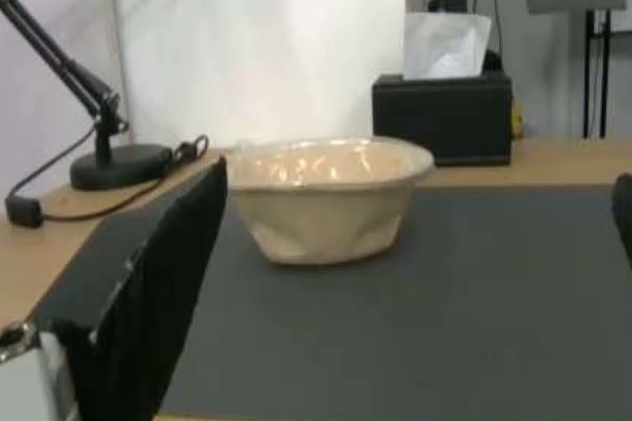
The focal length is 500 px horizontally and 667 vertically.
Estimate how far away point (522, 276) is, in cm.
43.7
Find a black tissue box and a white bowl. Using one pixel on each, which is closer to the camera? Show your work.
Black tissue box: pixel (458, 119), depth ≈ 71.2 cm
White bowl: pixel (317, 201), depth ≈ 42.6 cm
Comparison: 42.6 < 71.2
Closer: white bowl
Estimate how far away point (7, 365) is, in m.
0.073
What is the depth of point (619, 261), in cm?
44.8
